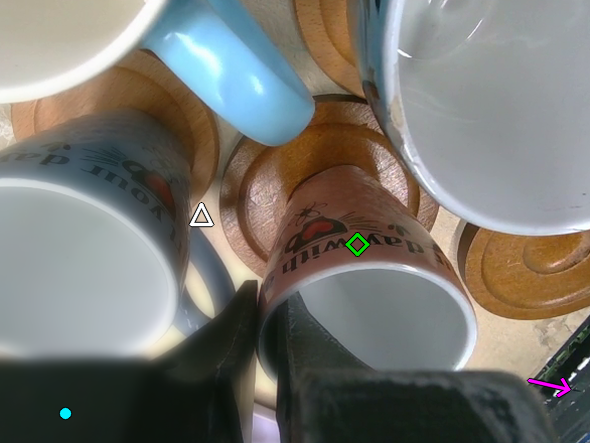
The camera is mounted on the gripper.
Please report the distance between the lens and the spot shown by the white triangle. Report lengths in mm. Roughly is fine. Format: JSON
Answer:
{"answer_mm": 206}
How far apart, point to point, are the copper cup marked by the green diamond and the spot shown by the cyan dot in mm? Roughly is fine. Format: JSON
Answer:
{"answer_mm": 90}
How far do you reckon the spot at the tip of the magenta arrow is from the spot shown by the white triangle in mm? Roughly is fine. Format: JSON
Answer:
{"answer_mm": 306}
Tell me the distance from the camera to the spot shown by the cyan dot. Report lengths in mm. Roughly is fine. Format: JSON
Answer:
{"answer_mm": 31}
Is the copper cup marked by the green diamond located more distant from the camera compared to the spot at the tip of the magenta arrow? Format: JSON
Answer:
{"answer": false}
